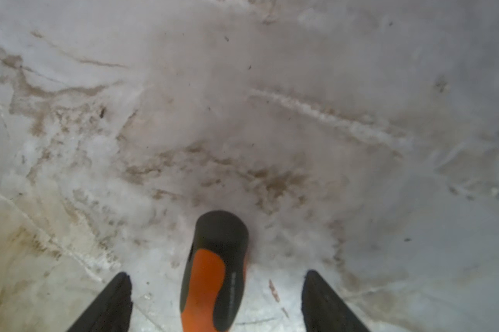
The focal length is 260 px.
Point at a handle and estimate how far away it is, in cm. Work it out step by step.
Pixel: (213, 279)
Edge pixels: (181, 288), (242, 296)
Size in the image = √((242 − 181)² + (296 − 288)²) = 62 px
Physical size ≈ 2.4 cm
Distance = focal length × physical size / size in the image = 260 × 2.4 / 62 = 10.1 cm
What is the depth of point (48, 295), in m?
0.14
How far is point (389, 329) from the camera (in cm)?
10.7
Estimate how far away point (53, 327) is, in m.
0.14
